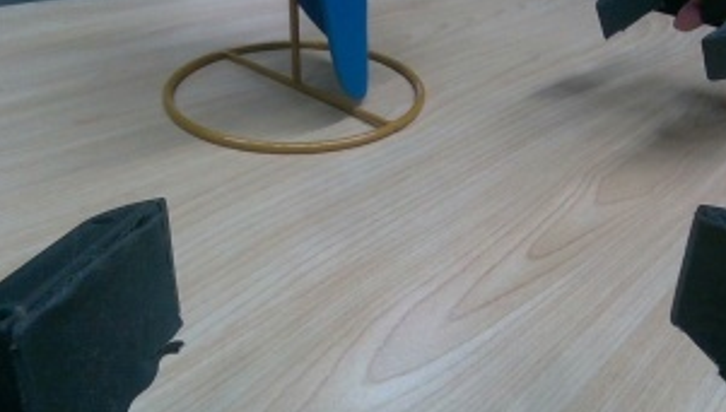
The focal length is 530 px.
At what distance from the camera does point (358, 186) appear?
9.8 inches or so.

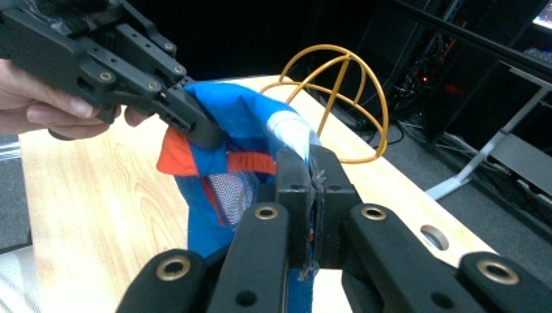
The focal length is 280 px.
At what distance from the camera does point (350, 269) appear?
3.0 inches or so.

